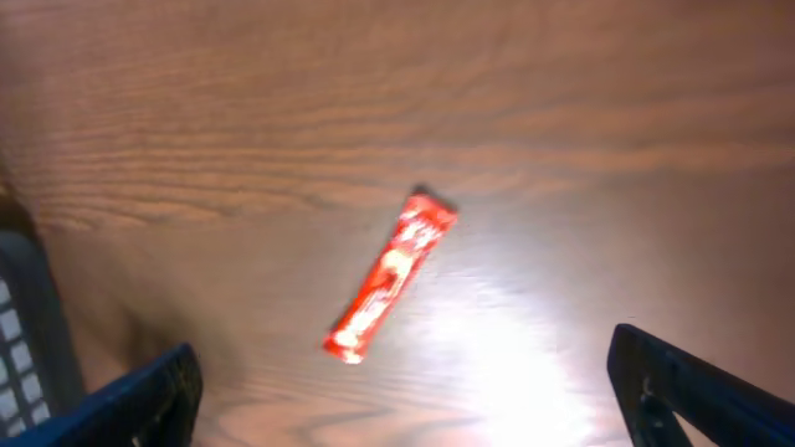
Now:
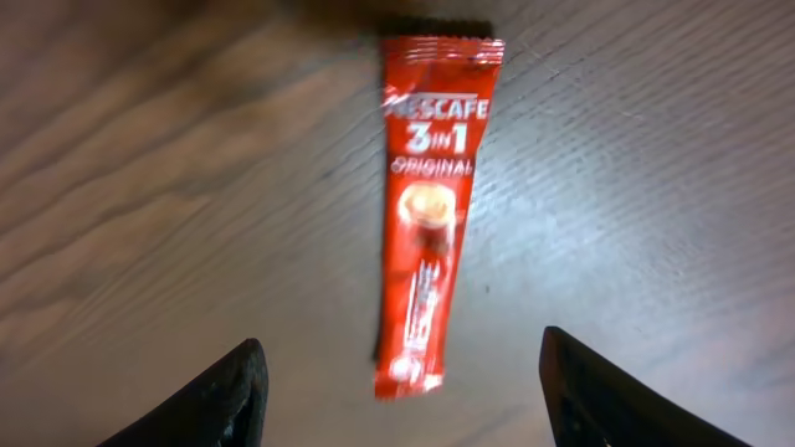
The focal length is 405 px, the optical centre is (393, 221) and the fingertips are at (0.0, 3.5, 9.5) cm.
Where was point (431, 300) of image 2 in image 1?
[378, 307]
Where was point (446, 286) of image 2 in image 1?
[386, 305]
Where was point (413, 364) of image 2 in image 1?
[350, 337]
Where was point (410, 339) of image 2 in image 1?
[357, 322]
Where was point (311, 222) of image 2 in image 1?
[348, 241]
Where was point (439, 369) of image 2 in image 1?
[361, 351]
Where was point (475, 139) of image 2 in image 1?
[428, 247]
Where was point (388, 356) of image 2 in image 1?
[340, 328]
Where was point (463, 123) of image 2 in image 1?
[427, 238]
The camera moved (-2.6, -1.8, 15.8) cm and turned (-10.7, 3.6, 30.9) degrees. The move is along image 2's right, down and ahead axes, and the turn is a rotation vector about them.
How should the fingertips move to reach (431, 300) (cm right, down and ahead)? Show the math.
Same point in image 1: (378, 307)
Lens distortion: small
Corrected for the turn = (378, 307) rotated by (10.7, -3.6, -30.9) degrees = (380, 236)
Disparity in y = 236 - 300 = -64 px
Pixels from centre = 236 - 221 = 15 px
Depth = (focal length × move down - pixels from centre × move ahead) / disparity = (405 × (-1.8) - 15 × 15.8) / (-64) = (-729 - 237) / (-64) = -966 / (-64) = 15.1 cm
Right of the camera = (x - centre x) × depth / focal length = (431 - 393) × 15.1 / 405 = 1.4 cm
Down from the camera = (y - centre y) × depth / focal length = (300 - 221) × 15.1 / 405 = 2.9 cm
From the fingertips = (right, down, depth) - fingertips = (1.4, 2.9, 15.1) - (0.0, 3.5, 9.5) = (1.4, -0.6, 5.6) cm
Is that point where the fingertips would close? no
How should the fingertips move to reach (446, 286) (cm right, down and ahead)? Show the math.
Same point in image 1: (386, 305)
Lens distortion: small
Corrected for the turn = (386, 305) rotated by (10.7, -3.6, -30.9) degrees = (386, 230)
Disparity in x = 386 - 446 = -60 px
Pixels from centre = 386 - 393 = -7 px
Depth = (focal length × move right - pixels from centre × move ahead) / disparity = (405 × (-2.6) - (-7) × 15.8) / (-60) = (-1053 - (-110.6)) / (-60) = -942.4 / (-60) = 15.7 cm
Right of the camera = (x - centre x) × depth / focal length = (446 - 393) × 15.7 / 405 = 2.1 cm
Down from the camera = (y - centre y) × depth / focal length = (286 - 221) × 15.7 / 405 = 2.5 cm
From the fingertips = (right, down, depth) - fingertips = (2.1, 2.5, 15.7) - (0.0, 3.5, 9.5) = (2.1, -1.0, 6.2) cm
Is that point where the fingertips would close? no
